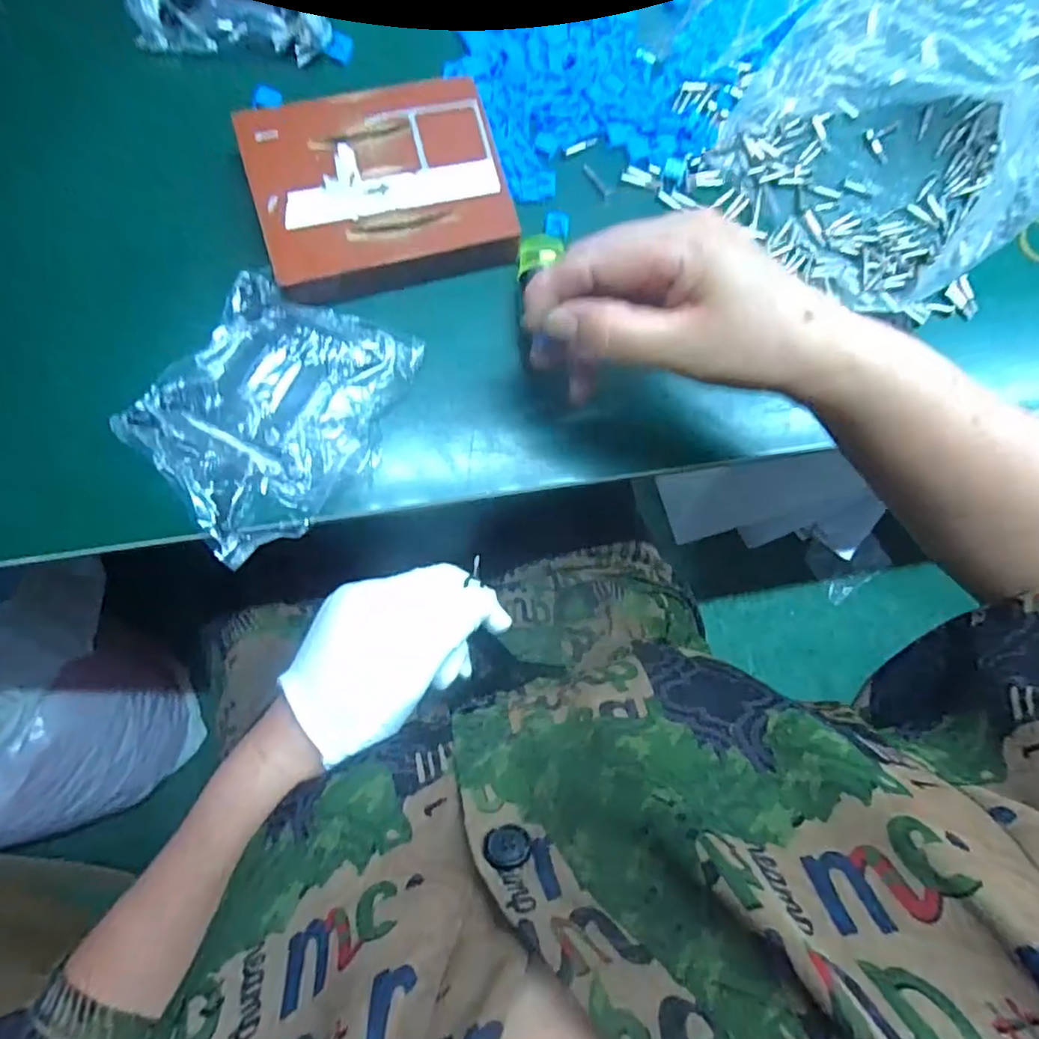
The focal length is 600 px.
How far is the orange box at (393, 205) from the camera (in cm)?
34.2
